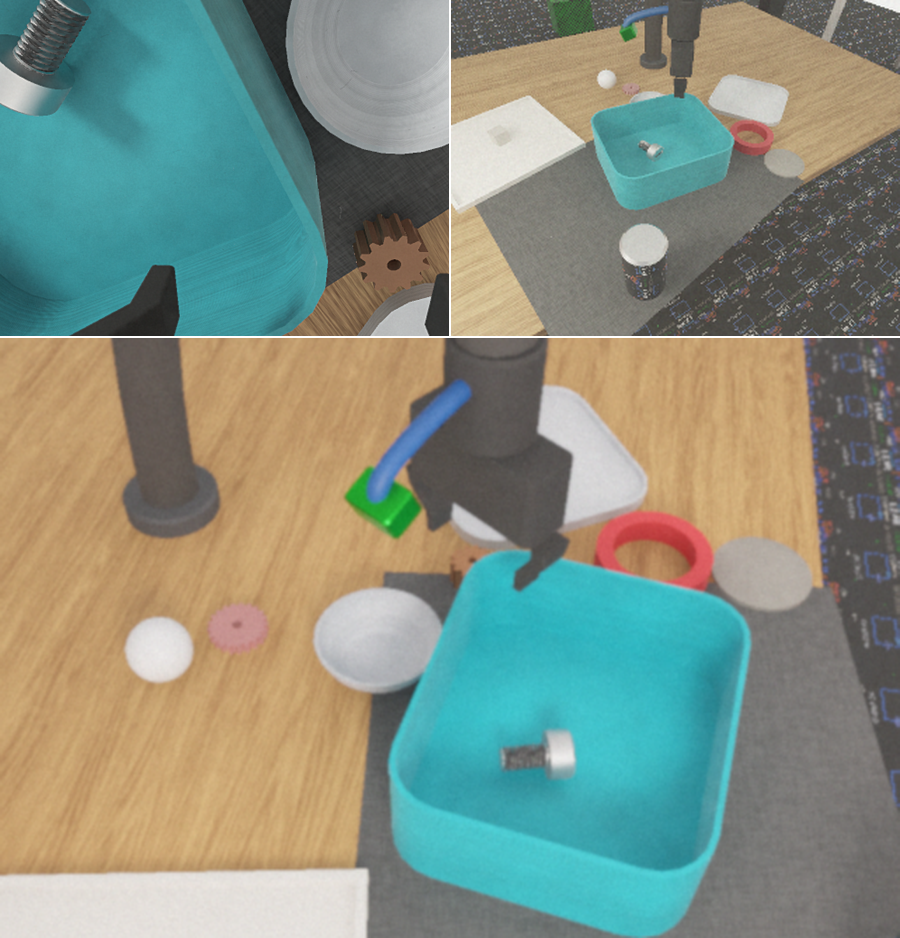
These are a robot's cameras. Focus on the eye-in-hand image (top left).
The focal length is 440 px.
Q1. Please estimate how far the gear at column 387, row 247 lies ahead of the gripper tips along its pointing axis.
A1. 88 millimeters.

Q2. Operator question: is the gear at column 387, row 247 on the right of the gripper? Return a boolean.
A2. True

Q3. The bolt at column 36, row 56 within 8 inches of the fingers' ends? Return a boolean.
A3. True

